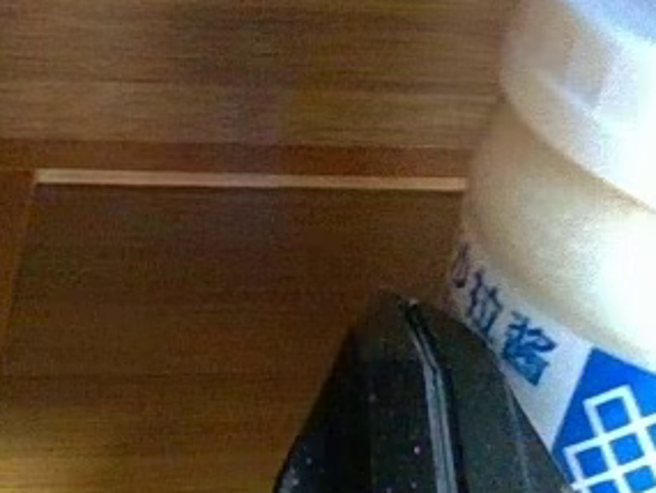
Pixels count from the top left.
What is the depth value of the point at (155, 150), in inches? It's 9 in away.
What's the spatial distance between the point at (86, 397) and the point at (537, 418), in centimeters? It comes to 10 cm.
